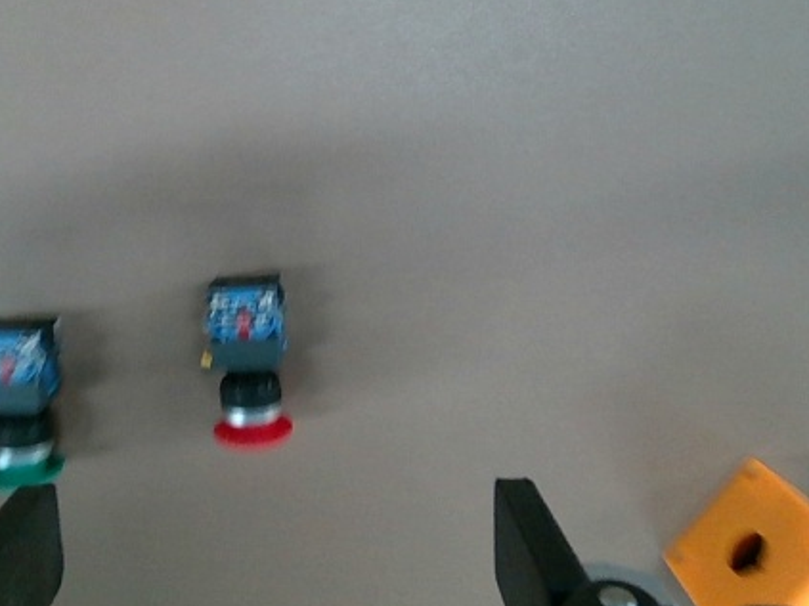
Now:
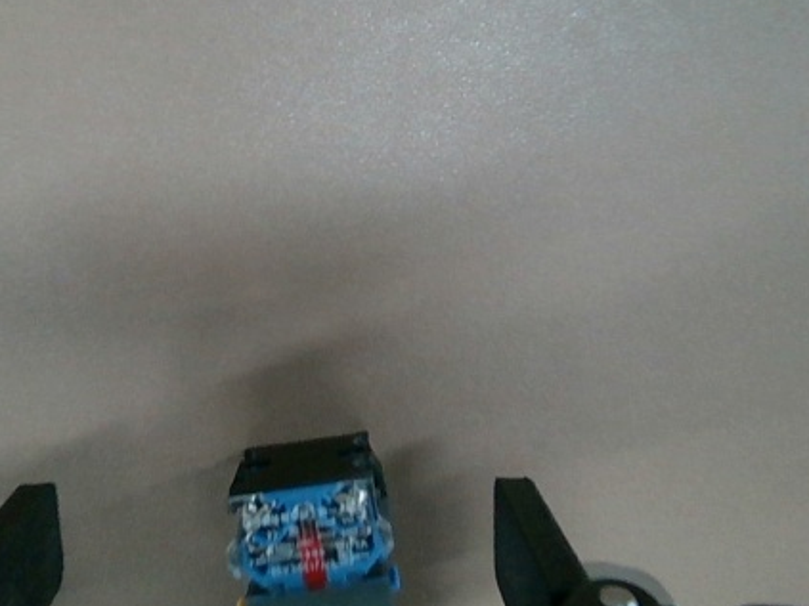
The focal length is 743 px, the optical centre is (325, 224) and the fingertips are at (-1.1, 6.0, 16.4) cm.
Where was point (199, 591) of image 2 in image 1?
[185, 340]
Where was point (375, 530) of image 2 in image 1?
[274, 315]
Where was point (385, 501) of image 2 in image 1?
[282, 302]
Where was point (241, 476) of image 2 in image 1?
[212, 283]
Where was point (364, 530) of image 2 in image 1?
[269, 315]
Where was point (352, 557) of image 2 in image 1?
[262, 327]
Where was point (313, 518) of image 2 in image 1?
[245, 306]
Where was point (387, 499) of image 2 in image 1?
[286, 304]
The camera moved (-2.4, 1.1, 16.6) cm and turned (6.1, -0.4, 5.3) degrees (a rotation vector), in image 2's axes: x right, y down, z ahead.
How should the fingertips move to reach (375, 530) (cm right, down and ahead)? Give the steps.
In image 1: (274, 315)
Lens distortion: small
Corrected for the turn = (274, 315) rotated by (-6.1, 0.4, -5.3) degrees = (291, 401)
Disparity in y = 401 - 530 = -129 px
Pixels from centre = 401 - 224 = 177 px
Depth = (focal length × move down - pixels from centre × move ahead) / disparity = (743 × 1.1 - 177 × 16.6) / (-129) = (817.3 - 2938.2) / (-129) = -2120.9 / (-129) = 16.4 cm
Right of the camera = (x - centre x) × depth / focal length = (375 - 325) × 16.4 / 743 = 1.1 cm
Down from the camera = (y - centre y) × depth / focal length = (530 - 224) × 16.4 / 743 = 6.8 cm
Offset = (right, down, depth) - fingertips = (1.1, 6.8, 16.4) - (-1.1, 6.0, 16.4) = (2.2, 0.8, 0.0) cm
Is that point where the fingertips would close? maybe
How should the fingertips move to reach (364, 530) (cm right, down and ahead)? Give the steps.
In image 1: (269, 315)
Lens distortion: small
Corrected for the turn = (269, 315) rotated by (-6.1, 0.4, -5.3) degrees = (286, 401)
Disparity in y = 401 - 530 = -129 px
Pixels from centre = 401 - 224 = 177 px
Depth = (focal length × move down - pixels from centre × move ahead) / disparity = (743 × 1.1 - 177 × 16.6) / (-129) = (817.3 - 2938.2) / (-129) = -2120.9 / (-129) = 16.4 cm
Right of the camera = (x - centre x) × depth / focal length = (364 - 325) × 16.4 / 743 = 0.9 cm
Down from the camera = (y - centre y) × depth / focal length = (530 - 224) × 16.4 / 743 = 6.8 cm
Offset = (right, down, depth) - fingertips = (0.9, 6.8, 16.4) - (-1.1, 6.0, 16.4) = (2.0, 0.8, 0.0) cm
Is that point where the fingertips would close? yes
